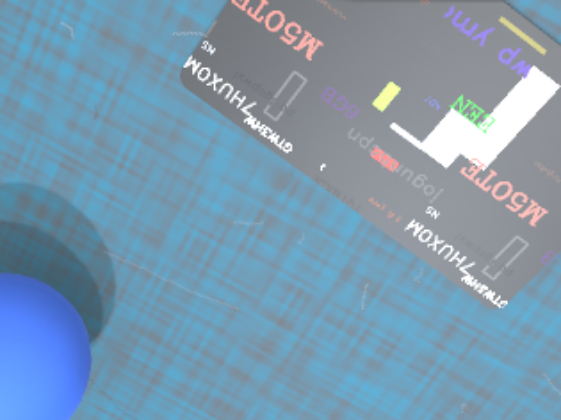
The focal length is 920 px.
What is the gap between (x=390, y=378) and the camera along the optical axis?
0.702 ft

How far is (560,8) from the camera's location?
169mm

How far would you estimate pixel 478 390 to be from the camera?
0.211 meters

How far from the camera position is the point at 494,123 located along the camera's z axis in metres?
0.181

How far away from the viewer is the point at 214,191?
0.202 metres

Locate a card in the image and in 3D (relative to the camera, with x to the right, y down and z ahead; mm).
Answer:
[417,95], at (28, -23, 182)

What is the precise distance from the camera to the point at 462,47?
0.175 meters

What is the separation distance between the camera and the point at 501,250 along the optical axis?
193 mm
